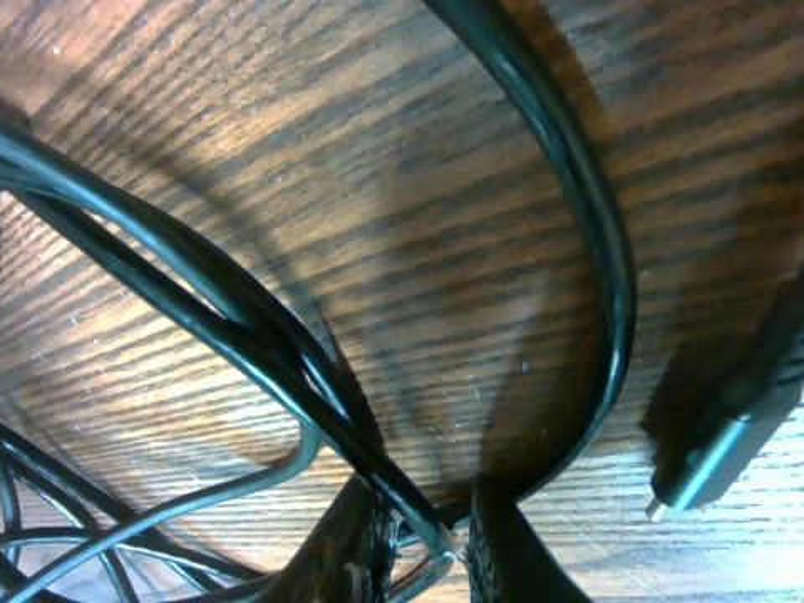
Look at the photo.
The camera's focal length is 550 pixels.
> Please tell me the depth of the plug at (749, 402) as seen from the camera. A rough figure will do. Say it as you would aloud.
seven centimetres
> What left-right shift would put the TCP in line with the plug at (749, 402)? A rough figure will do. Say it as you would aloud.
right: four centimetres
